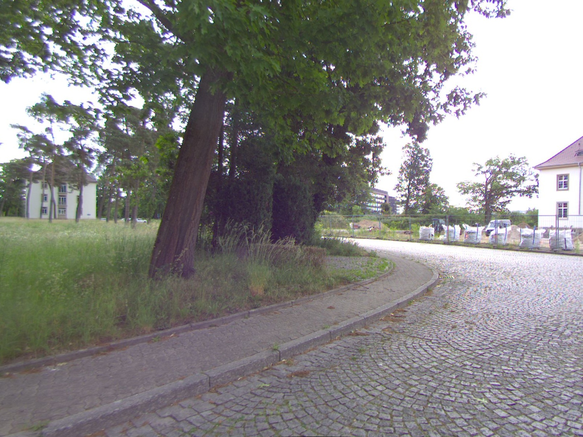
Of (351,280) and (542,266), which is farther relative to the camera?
(542,266)

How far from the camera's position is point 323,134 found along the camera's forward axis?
6.22 m

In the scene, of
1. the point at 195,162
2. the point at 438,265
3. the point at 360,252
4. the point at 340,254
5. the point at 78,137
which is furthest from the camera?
the point at 78,137

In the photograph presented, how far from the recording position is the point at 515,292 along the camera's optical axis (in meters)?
7.38

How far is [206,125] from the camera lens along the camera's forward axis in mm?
6665

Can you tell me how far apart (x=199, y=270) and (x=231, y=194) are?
4533mm

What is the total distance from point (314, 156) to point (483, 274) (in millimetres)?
8799

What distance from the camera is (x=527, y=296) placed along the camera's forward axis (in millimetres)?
6990

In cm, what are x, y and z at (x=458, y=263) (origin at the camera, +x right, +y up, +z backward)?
(613, -159, -1280)

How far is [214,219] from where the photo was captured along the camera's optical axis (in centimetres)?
1140

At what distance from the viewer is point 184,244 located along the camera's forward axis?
6696mm

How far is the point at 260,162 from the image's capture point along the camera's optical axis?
1157 cm

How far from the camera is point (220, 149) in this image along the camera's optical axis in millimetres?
14306

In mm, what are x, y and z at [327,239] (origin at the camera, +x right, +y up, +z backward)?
(1732, -960, -17394)

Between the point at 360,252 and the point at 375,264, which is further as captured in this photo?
the point at 360,252

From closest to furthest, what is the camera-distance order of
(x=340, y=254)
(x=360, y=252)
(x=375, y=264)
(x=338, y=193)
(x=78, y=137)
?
1. (x=375, y=264)
2. (x=340, y=254)
3. (x=360, y=252)
4. (x=338, y=193)
5. (x=78, y=137)

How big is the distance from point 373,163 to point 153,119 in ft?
54.1

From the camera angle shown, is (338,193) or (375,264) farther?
(338,193)

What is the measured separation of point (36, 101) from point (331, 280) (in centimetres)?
595

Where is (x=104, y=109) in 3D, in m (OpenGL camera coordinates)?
(-3.43, 1.92, -6.85)

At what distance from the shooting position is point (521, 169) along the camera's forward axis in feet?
235

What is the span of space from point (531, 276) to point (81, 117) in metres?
11.2

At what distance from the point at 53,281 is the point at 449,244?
19.4 meters
